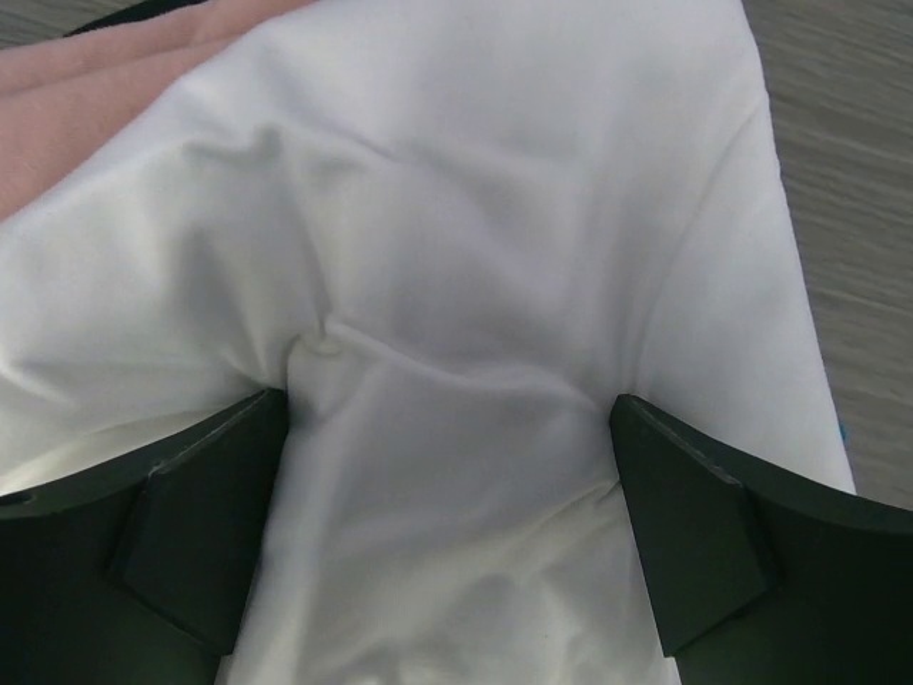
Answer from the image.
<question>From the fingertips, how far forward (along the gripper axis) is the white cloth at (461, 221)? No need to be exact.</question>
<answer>23 millimeters</answer>
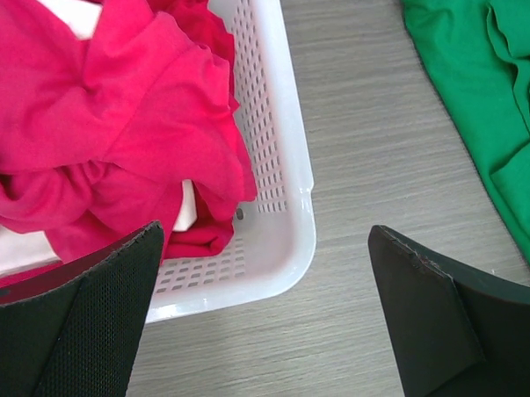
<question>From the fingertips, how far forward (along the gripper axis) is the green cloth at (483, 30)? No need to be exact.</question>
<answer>249 millimeters</answer>
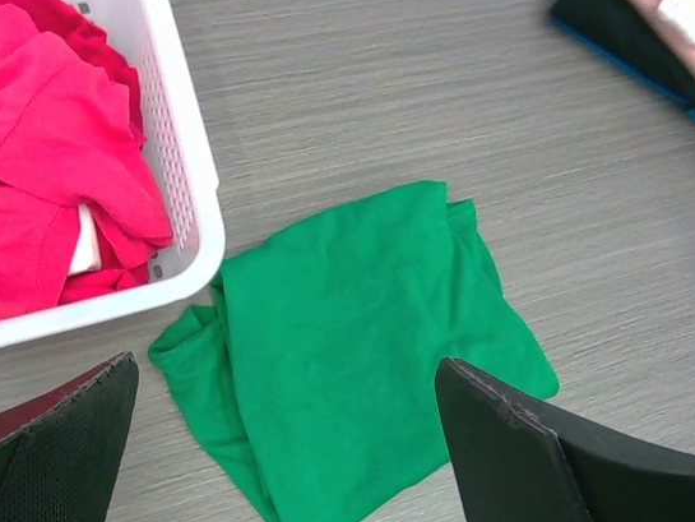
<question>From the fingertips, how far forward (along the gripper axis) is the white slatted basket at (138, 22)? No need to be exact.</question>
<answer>285 millimeters</answer>
